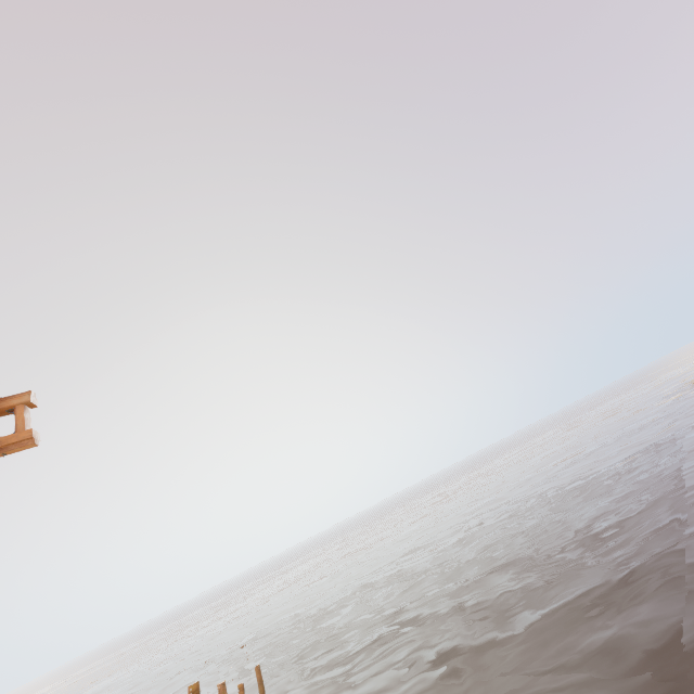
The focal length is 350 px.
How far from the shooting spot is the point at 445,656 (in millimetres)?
10711

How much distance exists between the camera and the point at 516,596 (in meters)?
12.2

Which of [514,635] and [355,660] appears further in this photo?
[355,660]

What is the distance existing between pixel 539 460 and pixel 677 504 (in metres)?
39.8

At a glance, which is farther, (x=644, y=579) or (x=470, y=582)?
(x=470, y=582)

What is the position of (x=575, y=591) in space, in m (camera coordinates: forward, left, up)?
(10.62, -6.98, -7.48)

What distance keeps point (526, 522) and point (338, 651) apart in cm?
1279

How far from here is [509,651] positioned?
9.36 meters

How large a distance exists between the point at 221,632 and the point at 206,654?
9.93m

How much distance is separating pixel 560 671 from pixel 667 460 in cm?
1701

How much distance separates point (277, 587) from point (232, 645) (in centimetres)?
3455

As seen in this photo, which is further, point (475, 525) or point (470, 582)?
point (475, 525)

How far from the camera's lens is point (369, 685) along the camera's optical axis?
11.3 m

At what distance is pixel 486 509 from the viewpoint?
3206cm

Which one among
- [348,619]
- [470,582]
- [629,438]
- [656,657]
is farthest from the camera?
[629,438]

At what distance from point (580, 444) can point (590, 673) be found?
4403 centimetres

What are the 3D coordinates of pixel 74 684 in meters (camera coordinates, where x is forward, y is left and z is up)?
(73.06, 57.42, -71.12)

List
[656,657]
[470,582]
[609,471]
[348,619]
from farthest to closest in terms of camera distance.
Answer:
[609,471]
[348,619]
[470,582]
[656,657]

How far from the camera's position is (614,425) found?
147 ft

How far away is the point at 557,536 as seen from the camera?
16.0 metres

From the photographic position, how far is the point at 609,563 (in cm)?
1123

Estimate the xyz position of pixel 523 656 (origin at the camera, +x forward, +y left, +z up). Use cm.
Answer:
(884, -449, -789)

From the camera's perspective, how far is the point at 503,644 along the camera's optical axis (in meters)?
9.77
